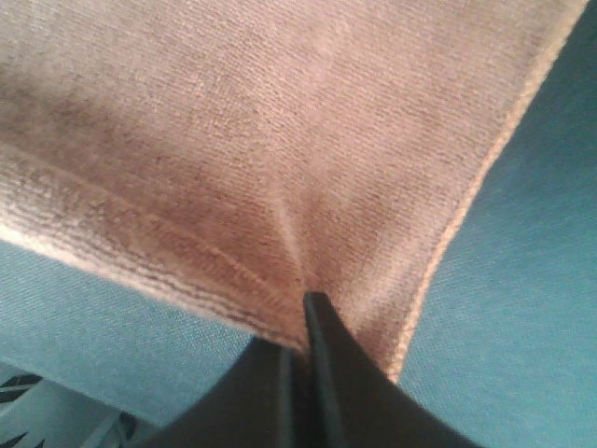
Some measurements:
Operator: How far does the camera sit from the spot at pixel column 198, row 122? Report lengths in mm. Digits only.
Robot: 176
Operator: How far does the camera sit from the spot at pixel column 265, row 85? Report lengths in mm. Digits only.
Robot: 173
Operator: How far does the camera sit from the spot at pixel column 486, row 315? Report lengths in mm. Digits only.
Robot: 199
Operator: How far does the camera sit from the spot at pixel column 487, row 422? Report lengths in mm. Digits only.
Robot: 226
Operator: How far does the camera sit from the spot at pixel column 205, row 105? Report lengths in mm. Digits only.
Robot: 175
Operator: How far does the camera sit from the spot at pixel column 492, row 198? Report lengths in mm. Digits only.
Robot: 176
